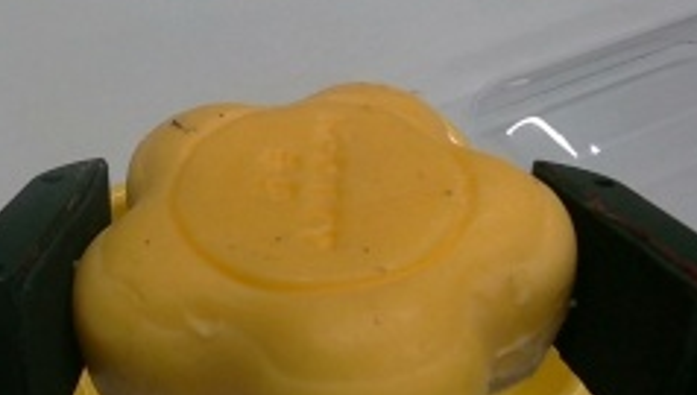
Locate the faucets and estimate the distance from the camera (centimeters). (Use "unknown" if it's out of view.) unknown
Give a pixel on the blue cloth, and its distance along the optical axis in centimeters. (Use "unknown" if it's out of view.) unknown
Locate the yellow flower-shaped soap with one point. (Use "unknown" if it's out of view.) (x=323, y=299)
